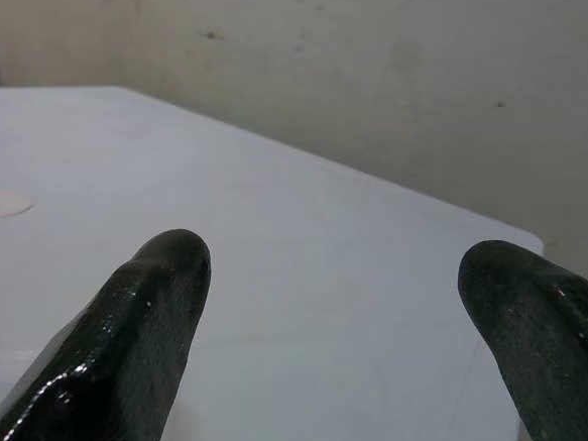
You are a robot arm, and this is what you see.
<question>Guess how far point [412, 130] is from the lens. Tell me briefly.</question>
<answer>Along the camera's viewing axis, point [412, 130] is 817mm out.</answer>
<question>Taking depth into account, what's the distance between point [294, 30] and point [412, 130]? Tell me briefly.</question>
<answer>Going straight from point [294, 30] to point [412, 130] covers 314mm.</answer>
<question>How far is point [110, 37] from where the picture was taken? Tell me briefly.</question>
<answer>In this image, the depth of point [110, 37] is roughly 1042mm.</answer>
